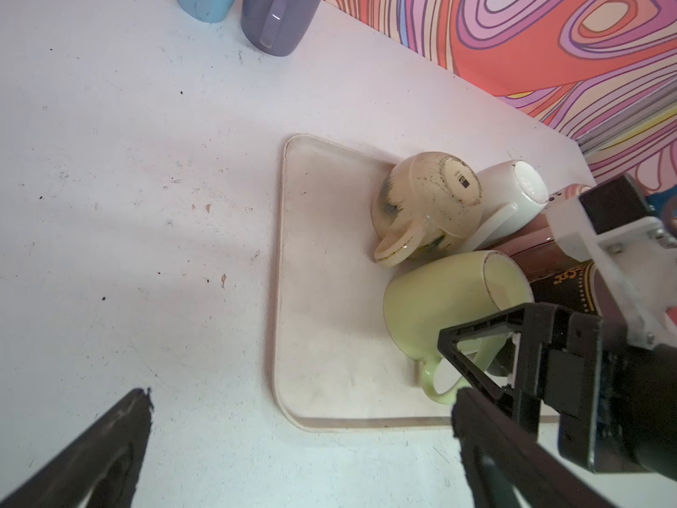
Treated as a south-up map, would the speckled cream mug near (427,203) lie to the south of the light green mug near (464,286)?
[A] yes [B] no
[A] yes
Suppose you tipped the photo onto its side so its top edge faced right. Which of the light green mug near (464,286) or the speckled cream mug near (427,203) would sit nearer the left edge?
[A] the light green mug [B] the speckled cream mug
[A] the light green mug
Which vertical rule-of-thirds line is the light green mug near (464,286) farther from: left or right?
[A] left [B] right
[A] left
